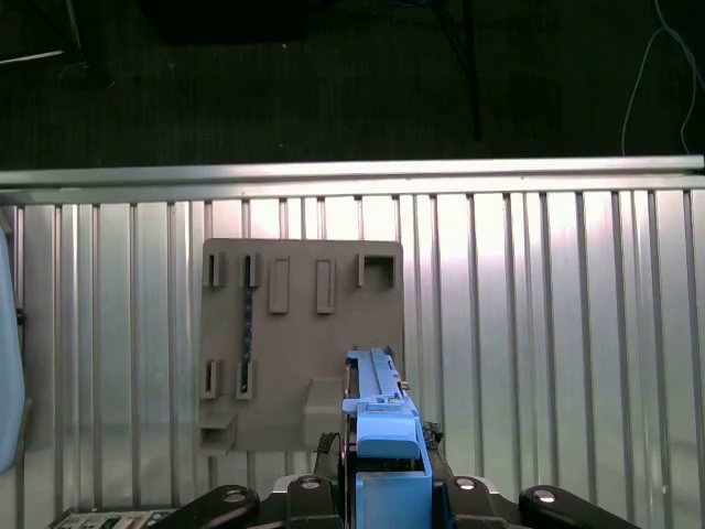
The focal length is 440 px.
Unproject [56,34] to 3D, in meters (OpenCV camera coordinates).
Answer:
(-0.779, -0.618, 1.134)

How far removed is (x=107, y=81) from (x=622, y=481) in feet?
4.929

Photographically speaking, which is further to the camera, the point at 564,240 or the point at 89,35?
the point at 89,35

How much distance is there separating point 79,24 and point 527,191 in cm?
141.6

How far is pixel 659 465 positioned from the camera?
1.505 feet

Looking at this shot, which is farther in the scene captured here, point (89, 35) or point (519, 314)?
point (89, 35)

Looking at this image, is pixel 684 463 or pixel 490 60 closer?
pixel 684 463

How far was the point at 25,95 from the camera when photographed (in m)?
1.250

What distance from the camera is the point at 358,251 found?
45.0 centimetres

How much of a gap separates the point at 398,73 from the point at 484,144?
0.330 m

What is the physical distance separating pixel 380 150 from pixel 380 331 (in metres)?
0.919

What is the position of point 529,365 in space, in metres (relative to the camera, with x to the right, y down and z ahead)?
(0.187, 0.101, 0.459)

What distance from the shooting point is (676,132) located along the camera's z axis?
1304mm

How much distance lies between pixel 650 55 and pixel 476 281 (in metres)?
1.333

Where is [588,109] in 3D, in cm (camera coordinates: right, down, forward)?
(70.8, -48.0, 129.5)

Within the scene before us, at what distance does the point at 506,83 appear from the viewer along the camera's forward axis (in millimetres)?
1287

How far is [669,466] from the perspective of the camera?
0.459 m

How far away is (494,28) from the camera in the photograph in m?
1.291

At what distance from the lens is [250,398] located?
42.2 cm

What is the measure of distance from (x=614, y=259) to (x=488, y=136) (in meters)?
0.907

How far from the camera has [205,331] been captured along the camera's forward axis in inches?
17.45
